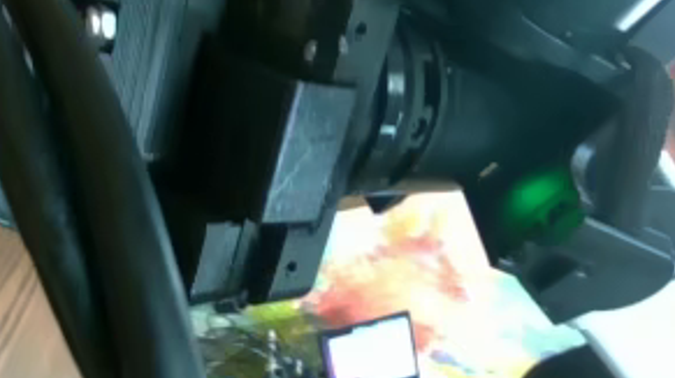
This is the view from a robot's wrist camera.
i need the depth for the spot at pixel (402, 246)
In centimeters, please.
About 266.7 centimeters

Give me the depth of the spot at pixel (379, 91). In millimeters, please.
About 176 millimeters

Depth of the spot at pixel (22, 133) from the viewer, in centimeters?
About 6.8 centimeters

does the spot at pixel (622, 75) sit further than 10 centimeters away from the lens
Yes

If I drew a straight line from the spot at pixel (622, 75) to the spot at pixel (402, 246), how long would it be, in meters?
About 2.473 meters

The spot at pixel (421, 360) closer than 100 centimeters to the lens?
No

